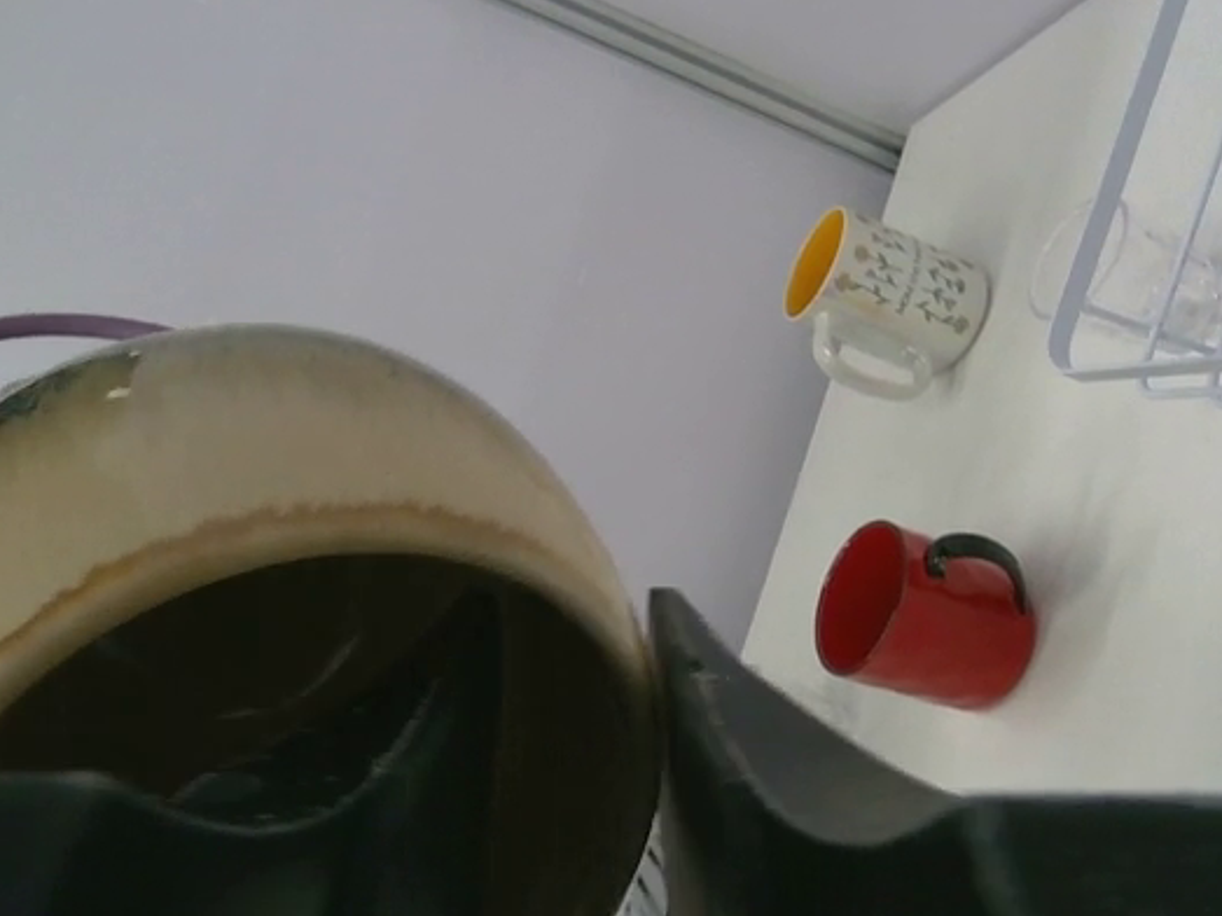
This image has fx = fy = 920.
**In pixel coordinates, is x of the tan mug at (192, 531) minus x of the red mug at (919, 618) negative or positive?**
negative

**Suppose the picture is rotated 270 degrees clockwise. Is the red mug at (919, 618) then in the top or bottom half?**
top

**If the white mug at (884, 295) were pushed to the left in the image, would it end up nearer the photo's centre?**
yes

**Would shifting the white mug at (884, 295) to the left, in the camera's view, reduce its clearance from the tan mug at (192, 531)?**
yes

